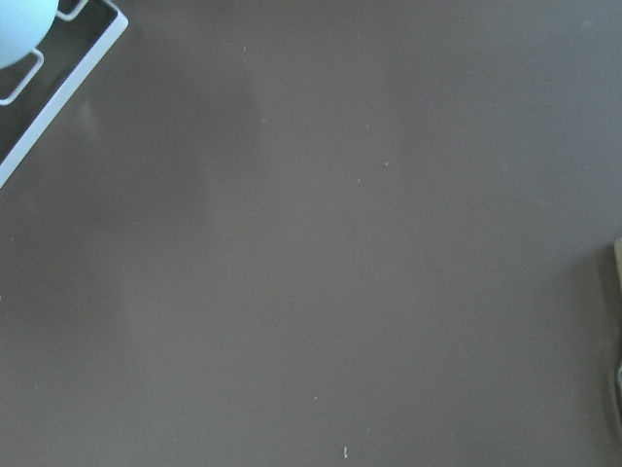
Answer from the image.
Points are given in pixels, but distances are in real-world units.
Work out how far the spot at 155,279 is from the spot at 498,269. 0.241 m
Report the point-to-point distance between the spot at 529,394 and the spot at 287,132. 0.251 m
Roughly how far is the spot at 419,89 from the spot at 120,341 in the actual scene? 0.273 m
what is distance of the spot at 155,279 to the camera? 0.316 m
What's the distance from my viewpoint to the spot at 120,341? 0.317 m
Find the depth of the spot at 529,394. 0.320 m
